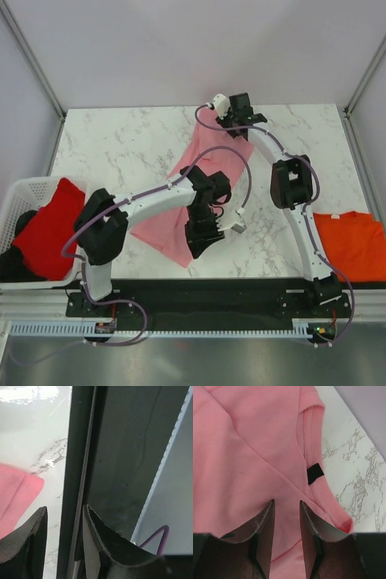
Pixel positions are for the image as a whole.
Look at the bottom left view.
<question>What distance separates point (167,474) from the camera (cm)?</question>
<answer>about 36.2 cm</answer>
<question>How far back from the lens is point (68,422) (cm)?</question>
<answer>about 20.9 cm</answer>
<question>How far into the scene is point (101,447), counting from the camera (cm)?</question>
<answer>about 25.1 cm</answer>
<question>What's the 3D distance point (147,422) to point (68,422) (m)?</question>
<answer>about 0.101 m</answer>
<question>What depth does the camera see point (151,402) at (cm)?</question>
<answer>about 24.9 cm</answer>
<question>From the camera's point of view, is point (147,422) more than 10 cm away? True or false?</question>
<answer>true</answer>
